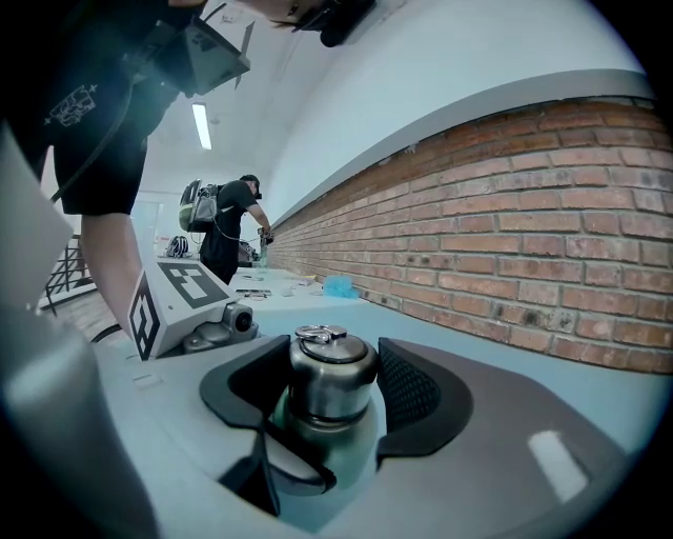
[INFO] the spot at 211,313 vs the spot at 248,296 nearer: the spot at 211,313
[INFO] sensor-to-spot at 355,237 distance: 81.6 centimetres
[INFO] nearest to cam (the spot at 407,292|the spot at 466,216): the spot at 466,216
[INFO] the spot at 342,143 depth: 72.8 centimetres
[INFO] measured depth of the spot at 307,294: 74.1 centimetres
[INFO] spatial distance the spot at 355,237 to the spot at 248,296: 57.8 centimetres
